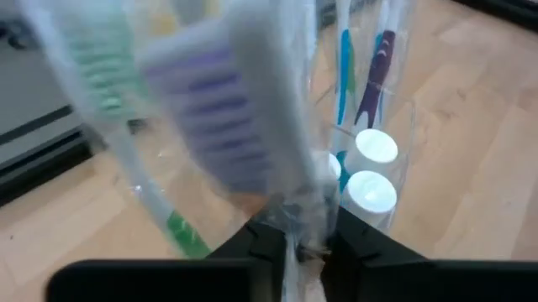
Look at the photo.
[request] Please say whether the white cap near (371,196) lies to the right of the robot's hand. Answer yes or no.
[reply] Yes.
